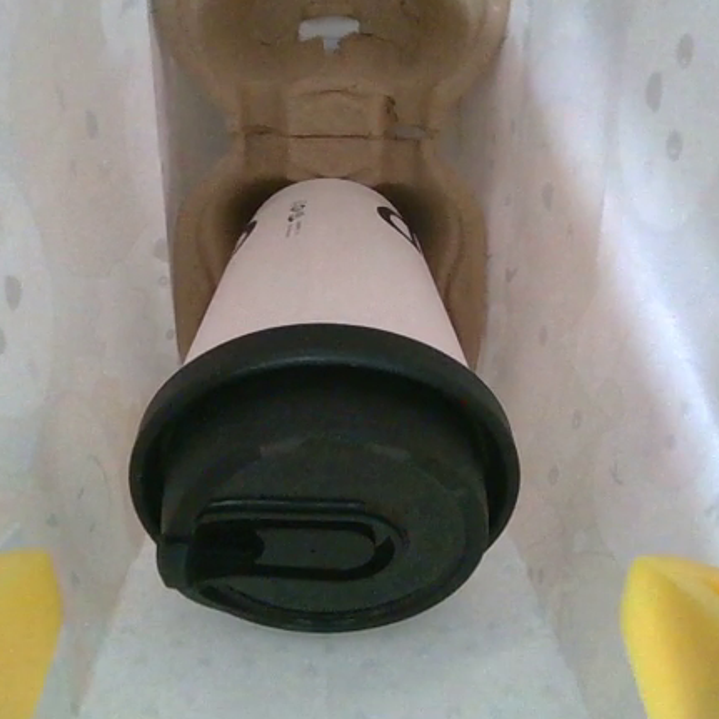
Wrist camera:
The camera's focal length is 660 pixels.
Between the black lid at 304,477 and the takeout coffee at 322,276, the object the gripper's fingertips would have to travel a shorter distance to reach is the black lid.
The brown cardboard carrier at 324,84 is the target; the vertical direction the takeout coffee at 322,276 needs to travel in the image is up.
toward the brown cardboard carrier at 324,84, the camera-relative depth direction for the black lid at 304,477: farther
